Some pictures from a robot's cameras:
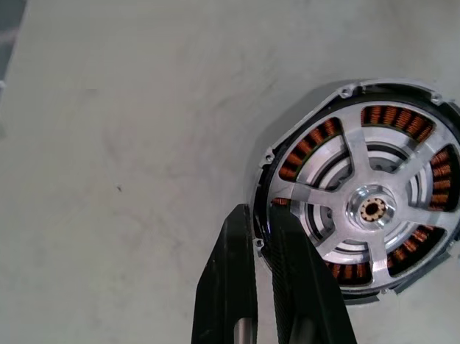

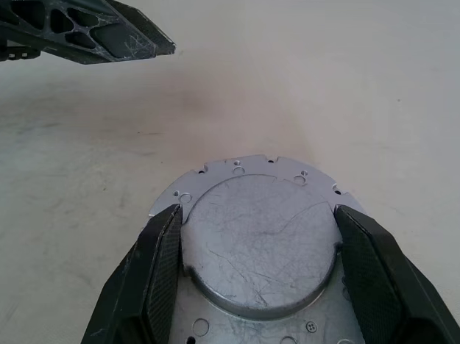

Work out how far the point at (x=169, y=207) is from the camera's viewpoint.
roughly 0.099 meters
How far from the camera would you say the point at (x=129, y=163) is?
roughly 0.175 meters
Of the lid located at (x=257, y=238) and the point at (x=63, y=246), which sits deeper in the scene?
the point at (x=63, y=246)
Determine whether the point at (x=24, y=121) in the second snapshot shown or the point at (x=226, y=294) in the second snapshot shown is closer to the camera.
the point at (x=226, y=294) in the second snapshot shown
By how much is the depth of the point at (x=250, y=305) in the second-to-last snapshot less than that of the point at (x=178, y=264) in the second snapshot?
0.030 meters
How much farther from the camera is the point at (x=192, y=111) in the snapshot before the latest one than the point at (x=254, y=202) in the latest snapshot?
0.039 meters
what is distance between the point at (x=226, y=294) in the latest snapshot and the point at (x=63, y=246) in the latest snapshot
roughly 0.095 meters
